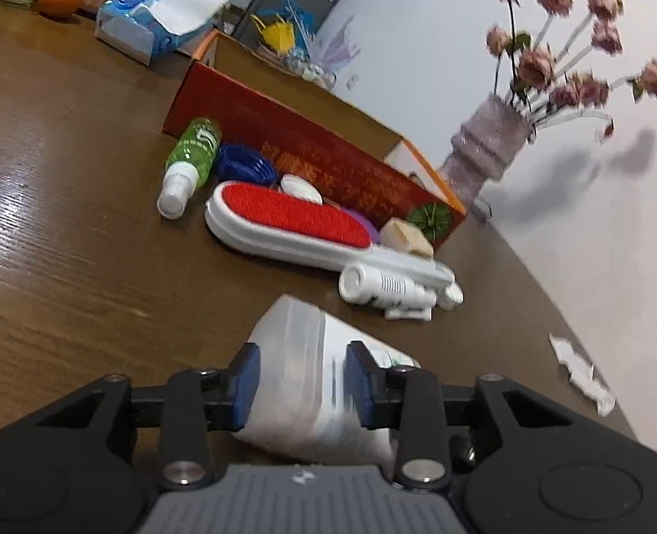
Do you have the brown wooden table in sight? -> yes
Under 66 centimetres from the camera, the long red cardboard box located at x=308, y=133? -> yes
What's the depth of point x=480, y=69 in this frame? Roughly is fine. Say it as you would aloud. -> one hundred nineteen centimetres
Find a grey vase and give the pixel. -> x=489, y=153
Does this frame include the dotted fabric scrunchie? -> no
